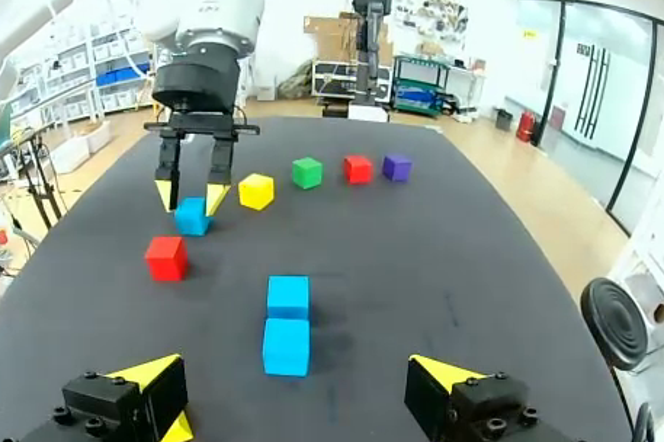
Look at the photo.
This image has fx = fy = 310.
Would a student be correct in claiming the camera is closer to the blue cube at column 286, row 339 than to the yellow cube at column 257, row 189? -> Yes
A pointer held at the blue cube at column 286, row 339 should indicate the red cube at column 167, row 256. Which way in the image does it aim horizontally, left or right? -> Left
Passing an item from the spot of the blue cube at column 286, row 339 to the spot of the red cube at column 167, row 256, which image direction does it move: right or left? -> Left
